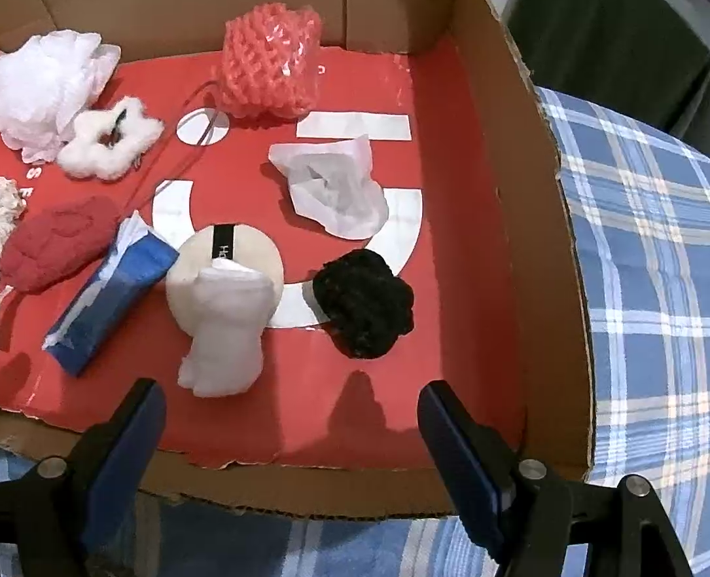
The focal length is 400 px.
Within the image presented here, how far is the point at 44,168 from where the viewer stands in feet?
0.633

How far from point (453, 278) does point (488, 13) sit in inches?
5.24

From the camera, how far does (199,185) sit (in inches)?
7.61

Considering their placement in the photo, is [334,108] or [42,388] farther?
[334,108]

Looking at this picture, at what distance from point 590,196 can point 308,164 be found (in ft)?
0.569

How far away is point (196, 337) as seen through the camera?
0.460ft

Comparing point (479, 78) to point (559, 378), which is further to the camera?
point (479, 78)

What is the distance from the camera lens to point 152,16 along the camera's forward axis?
0.201 metres

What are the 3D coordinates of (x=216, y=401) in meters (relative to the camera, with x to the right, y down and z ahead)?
(-0.056, 0.047, 0.154)

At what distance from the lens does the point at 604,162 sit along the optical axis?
23.0 centimetres

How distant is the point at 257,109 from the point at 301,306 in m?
0.108

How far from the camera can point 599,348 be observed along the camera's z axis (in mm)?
179

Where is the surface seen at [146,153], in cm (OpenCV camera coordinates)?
(-11.7, -7.8, 19.8)

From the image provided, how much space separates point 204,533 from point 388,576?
78mm

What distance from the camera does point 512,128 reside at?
150 mm

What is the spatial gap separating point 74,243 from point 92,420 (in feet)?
0.261

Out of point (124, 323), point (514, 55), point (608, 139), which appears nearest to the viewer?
point (514, 55)

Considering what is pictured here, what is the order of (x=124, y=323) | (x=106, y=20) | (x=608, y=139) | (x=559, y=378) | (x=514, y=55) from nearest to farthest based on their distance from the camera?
(x=559, y=378) < (x=514, y=55) < (x=124, y=323) < (x=106, y=20) < (x=608, y=139)

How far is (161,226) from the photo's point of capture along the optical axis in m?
0.181

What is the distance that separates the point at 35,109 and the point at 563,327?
271 millimetres

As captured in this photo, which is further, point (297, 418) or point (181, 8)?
point (181, 8)

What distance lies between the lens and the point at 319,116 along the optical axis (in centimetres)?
21.9

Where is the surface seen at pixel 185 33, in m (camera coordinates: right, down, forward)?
(-0.109, -0.176, 0.219)
